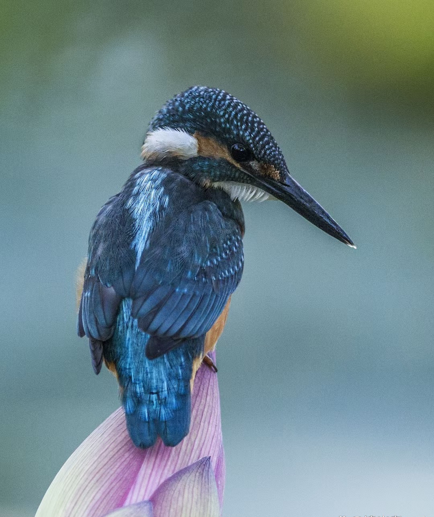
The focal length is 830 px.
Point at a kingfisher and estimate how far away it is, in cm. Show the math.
Position in the image: (178, 254)
Edge pixels: (129, 432), (232, 96)
Size in the image = √((232 − 129)² + (432 − 96)²) = 351 px
Real size ≈ 11.2 cm
Distance = focal length × real size ÷ size in the image = 830 × 11.2 ÷ 351 = 26.5 cm
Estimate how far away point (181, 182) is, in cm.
27.9
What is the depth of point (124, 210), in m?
0.28
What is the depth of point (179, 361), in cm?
24.3
